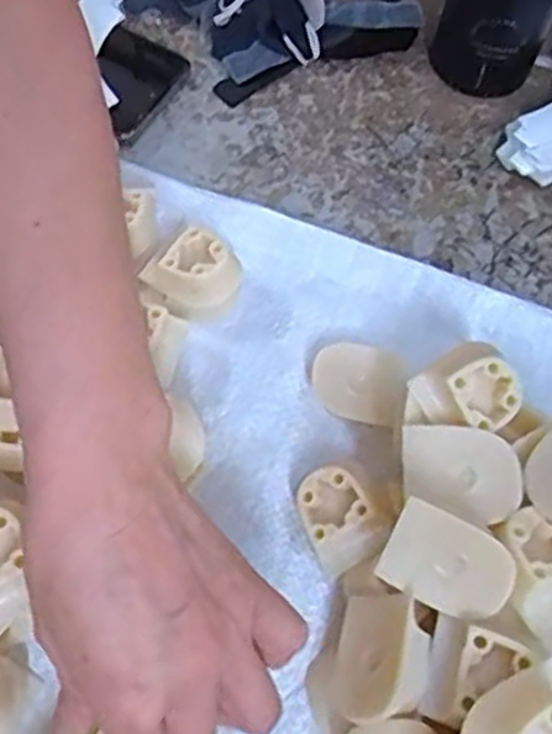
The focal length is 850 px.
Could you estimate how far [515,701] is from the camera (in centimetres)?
31.6

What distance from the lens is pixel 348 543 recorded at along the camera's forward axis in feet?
1.272

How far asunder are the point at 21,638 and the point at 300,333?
0.190m

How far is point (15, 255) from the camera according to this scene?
10.70 inches

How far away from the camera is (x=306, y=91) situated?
0.517m

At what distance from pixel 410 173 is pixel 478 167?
0.139ft

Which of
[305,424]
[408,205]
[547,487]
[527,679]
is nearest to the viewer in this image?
[527,679]

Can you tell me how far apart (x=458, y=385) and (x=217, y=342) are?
0.127 m

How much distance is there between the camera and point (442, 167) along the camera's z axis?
19.78 inches

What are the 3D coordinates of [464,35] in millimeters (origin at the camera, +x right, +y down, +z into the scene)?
(112, -196, 487)

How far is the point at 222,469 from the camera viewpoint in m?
0.414

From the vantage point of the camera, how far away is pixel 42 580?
0.928 ft

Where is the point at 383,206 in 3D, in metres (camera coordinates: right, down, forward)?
(0.061, -0.093, 0.486)

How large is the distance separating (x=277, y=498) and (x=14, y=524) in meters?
0.125

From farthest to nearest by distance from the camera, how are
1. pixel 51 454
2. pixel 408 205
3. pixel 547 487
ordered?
1. pixel 408 205
2. pixel 547 487
3. pixel 51 454

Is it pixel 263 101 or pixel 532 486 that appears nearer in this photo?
pixel 532 486

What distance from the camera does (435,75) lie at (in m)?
0.532

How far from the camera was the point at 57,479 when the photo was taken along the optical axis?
0.280 m

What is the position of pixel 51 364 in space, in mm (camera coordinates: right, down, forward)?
(-74, -1, 278)

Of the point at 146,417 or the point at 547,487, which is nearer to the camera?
the point at 146,417

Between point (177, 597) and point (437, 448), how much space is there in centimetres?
13.3

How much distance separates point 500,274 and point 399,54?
170mm

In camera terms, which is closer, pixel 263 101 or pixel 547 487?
pixel 547 487
